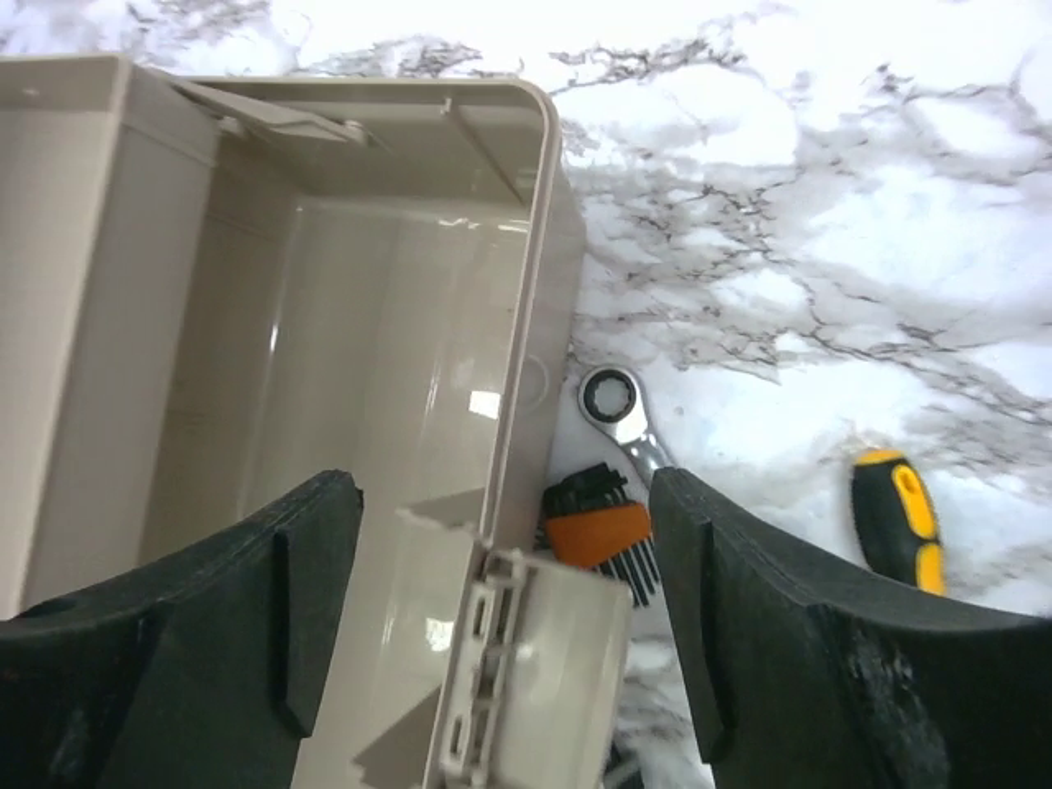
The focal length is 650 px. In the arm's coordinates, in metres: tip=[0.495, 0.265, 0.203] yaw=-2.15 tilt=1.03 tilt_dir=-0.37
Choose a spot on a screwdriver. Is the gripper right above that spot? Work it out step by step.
Screwdriver: pixel (896, 525)
Going straight down, the gripper lands at: (637, 481)
Error right in the image ≈ 0.107 m
Error up in the image ≈ -0.020 m
Image right, in the arm's axes = (cos(yaw), sin(yaw)) = (cos(-2.15), sin(-2.15)) = (-0.547, -0.837)
Image up, in the arm's axes = (-sin(yaw), cos(yaw)) = (0.837, -0.547)
Move = error right · image right + error up · image up = 0.107 · (-0.547, -0.837) + (-0.020) · (0.837, -0.547) = (-0.075, -0.079) m
Target = tip + move = (0.495, 0.265) + (-0.075, -0.079) = (0.420, 0.186) m
Distance to move = √((-0.075)² + (-0.079)²) = 0.109 m
Lined up (within 0.02 m)? 0.109 ≥ 0.02, so no
